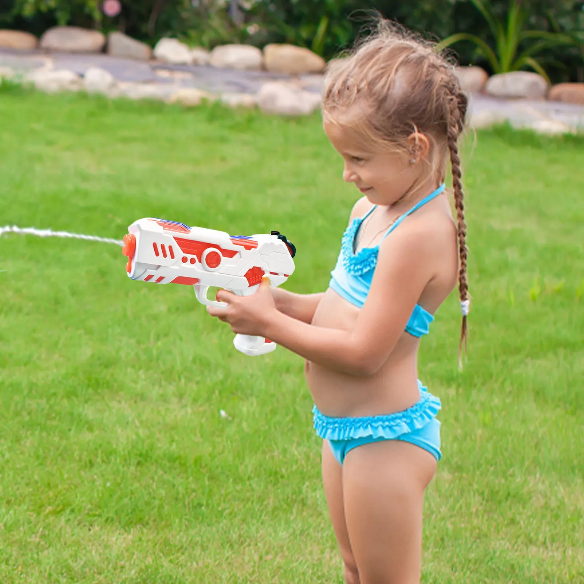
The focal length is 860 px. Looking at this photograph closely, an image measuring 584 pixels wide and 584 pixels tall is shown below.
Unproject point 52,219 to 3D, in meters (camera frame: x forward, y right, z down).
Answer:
(4.97, -1.39, -0.42)

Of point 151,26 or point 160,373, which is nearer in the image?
point 160,373

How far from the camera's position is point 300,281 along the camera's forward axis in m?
4.60

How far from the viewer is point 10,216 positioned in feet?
16.1

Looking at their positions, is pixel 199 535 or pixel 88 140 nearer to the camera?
pixel 199 535

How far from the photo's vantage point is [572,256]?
5273mm

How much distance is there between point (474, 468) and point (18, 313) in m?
2.24

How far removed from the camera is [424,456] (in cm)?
193

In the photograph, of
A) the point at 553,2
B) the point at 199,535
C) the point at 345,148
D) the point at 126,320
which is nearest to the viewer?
the point at 345,148

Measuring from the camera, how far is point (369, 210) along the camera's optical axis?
6.69 ft

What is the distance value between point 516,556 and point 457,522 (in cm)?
24

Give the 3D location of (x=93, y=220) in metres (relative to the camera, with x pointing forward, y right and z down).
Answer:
(5.04, -1.17, -0.42)

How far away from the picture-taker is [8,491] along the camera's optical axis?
111 inches

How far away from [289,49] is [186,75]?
1.38 m

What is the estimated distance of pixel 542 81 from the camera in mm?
9773

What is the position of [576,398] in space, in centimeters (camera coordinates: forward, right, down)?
(370, 123, 46)

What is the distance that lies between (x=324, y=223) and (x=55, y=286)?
1842 mm

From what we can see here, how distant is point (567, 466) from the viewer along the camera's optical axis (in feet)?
10.5

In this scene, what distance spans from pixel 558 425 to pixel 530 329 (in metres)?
0.89

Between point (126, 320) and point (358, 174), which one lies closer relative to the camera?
point (358, 174)

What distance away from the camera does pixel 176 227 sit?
71.3 inches

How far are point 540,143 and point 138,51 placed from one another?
16.1 ft

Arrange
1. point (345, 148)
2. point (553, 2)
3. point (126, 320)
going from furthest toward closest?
point (553, 2) > point (126, 320) > point (345, 148)
